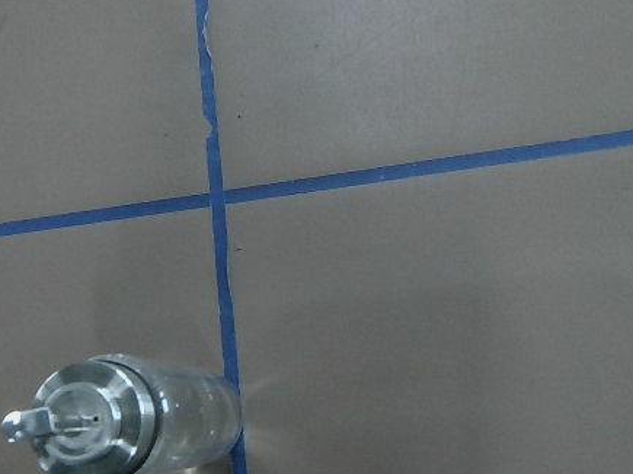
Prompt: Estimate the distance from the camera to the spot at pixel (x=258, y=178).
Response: 464 millimeters

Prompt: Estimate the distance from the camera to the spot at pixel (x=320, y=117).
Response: 470 millimeters

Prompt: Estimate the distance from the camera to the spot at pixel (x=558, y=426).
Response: 414 millimeters

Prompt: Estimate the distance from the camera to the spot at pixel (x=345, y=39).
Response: 480 millimeters

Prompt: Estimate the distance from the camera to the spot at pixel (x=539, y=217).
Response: 442 millimeters

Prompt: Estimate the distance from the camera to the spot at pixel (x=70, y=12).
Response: 506 millimeters

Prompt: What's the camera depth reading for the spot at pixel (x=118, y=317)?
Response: 450 millimeters

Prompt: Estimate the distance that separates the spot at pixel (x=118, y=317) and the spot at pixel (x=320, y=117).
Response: 196 millimeters

